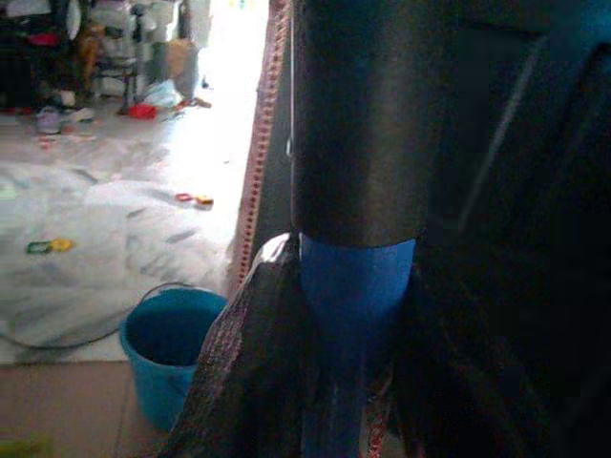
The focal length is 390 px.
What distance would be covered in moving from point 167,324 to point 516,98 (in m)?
0.871

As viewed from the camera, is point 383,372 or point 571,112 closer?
point 383,372

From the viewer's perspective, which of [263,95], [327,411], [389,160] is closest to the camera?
[389,160]

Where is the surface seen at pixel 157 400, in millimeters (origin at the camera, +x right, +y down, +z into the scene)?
(-315, 372, 817)

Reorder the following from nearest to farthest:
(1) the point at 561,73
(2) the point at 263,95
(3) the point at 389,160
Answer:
(3) the point at 389,160
(1) the point at 561,73
(2) the point at 263,95

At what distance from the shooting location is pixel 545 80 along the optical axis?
0.593 metres

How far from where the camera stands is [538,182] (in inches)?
24.95

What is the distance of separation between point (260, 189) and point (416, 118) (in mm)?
854

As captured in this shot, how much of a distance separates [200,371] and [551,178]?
70.2 centimetres

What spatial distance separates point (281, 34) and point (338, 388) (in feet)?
2.552

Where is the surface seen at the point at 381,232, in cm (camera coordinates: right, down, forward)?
(1.2, 0.1, 6.3)

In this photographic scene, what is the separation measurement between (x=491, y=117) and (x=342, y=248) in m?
0.683

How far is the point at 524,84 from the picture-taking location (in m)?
0.610

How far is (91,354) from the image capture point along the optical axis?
1.005m

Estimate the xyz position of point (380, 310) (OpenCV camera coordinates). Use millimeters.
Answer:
(13, 16, 70)

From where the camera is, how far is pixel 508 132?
2.096ft

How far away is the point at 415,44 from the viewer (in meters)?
0.056

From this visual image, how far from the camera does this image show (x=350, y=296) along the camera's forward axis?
6.7 centimetres

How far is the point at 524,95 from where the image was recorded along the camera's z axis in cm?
61.3

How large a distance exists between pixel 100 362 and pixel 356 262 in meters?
1.127

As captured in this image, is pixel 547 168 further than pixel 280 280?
Yes

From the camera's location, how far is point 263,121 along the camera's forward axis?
2.805ft
